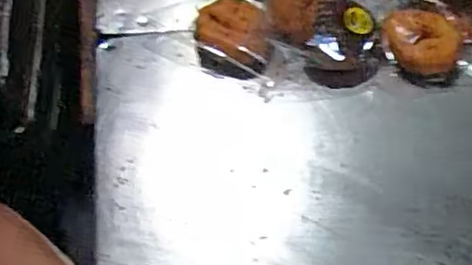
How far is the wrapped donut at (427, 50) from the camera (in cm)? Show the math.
Edges: (382, 42), (463, 42)
Actual span ≈ 9.9 cm
Span in pixels = 463 - 382 = 81 px
Focal length ≈ 590 px
Distance from the camera = focal length * actual span / span in pixels = 590 * 9.9 / 81 = 72.1 cm
